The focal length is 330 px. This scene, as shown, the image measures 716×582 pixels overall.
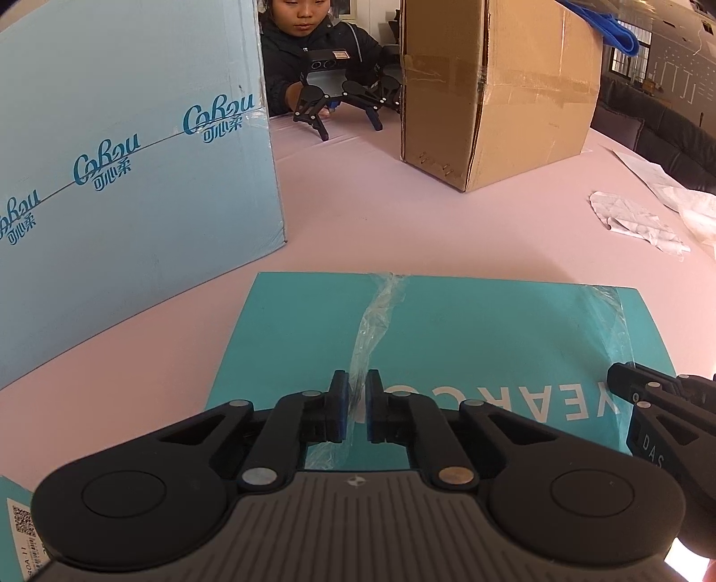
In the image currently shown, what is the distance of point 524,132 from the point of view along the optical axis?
1.178ft

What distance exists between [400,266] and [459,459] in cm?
23.1

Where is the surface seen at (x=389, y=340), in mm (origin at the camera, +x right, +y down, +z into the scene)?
(19, 22, 184)

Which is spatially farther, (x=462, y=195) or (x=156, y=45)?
(x=462, y=195)

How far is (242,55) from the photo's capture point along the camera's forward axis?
17.2cm

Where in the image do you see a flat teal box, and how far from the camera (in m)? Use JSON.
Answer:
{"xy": [470, 340], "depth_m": 0.183}

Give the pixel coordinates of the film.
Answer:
[376,323]

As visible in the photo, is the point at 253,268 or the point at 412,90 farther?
the point at 412,90

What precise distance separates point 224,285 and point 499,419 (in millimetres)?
250

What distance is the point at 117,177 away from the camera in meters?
0.17

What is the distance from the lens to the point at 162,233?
0.22 m

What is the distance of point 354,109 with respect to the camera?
0.65 metres

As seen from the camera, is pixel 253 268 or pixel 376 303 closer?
pixel 376 303

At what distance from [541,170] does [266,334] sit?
482 mm

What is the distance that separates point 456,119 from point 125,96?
0.32m

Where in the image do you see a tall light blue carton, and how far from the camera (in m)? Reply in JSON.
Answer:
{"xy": [125, 178], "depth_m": 0.179}

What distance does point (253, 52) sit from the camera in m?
0.17

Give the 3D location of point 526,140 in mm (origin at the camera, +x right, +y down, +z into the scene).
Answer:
(230, -217, 375)

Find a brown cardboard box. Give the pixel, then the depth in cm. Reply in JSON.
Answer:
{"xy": [492, 90], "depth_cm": 28.0}

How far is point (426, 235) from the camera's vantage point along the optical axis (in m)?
0.32

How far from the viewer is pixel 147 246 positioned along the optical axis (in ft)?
0.72
